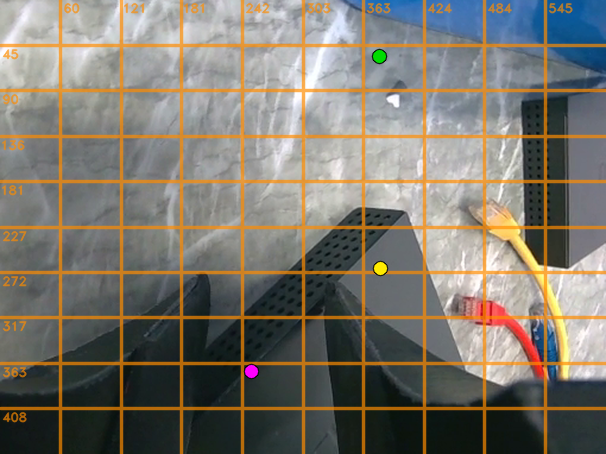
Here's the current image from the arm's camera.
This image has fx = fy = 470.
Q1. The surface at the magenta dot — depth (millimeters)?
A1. 138 millimetres.

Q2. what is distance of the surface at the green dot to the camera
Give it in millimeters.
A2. 197 millimetres.

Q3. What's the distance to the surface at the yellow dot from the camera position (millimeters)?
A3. 173 millimetres.

